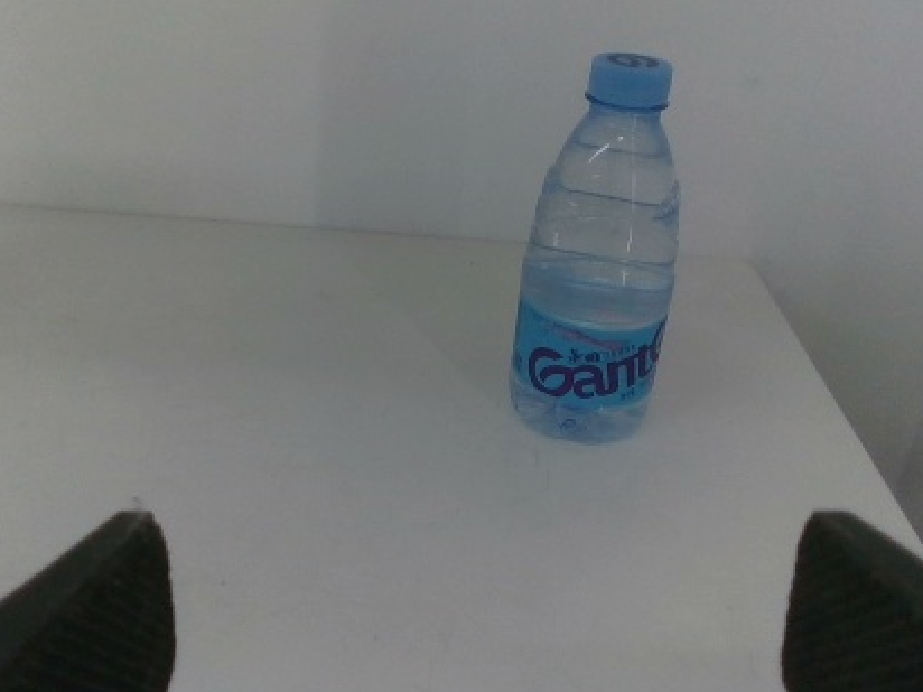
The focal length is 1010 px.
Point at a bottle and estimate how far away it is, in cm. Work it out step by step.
Pixel: (599, 260)
Edges: (579, 439), (623, 54)
Apparent size = √((623 − 579)² + (439 − 54)²) = 388 px
True size ≈ 16.1 cm
Depth = focal length × true size ÷ apparent size = 1010 × 16.1 ÷ 388 = 41.9 cm
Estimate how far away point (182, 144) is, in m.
0.61
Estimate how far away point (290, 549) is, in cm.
36.9
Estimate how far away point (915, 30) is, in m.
0.56
